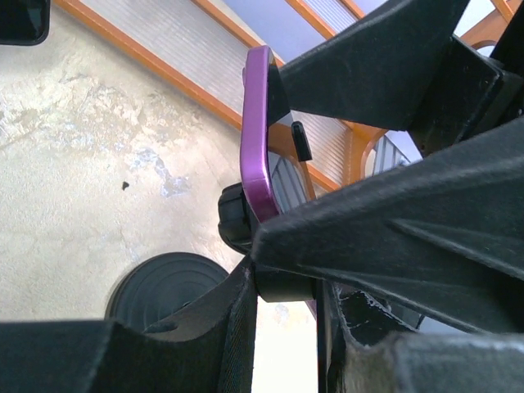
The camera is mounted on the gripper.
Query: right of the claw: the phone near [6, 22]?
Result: no
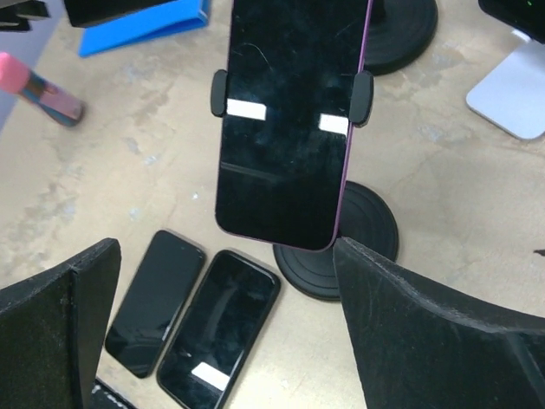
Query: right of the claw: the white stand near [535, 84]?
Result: yes
